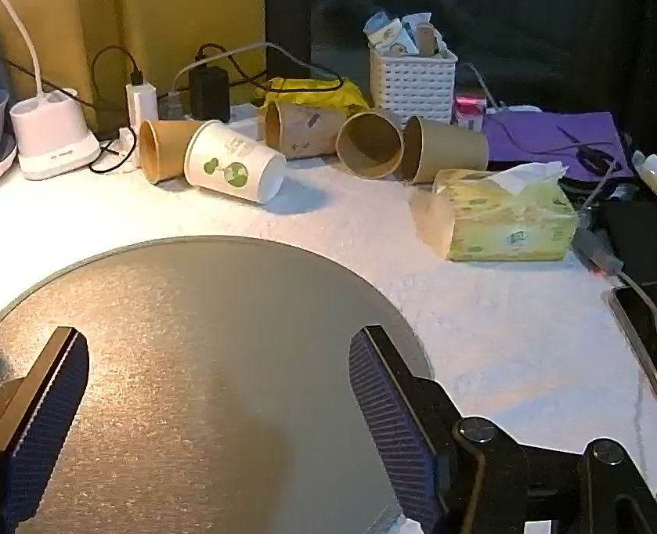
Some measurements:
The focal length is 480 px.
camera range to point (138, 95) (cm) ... 49.2
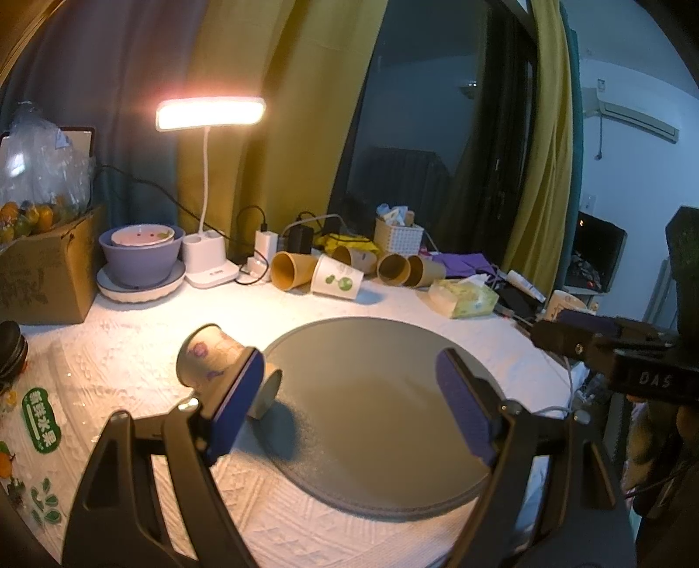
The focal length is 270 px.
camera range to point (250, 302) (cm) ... 41.4
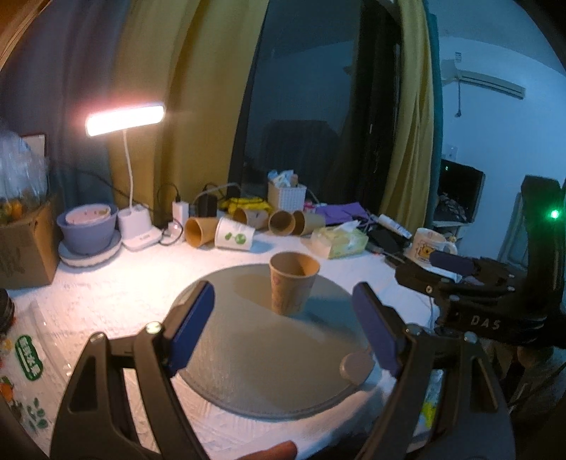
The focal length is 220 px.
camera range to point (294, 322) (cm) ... 30.4
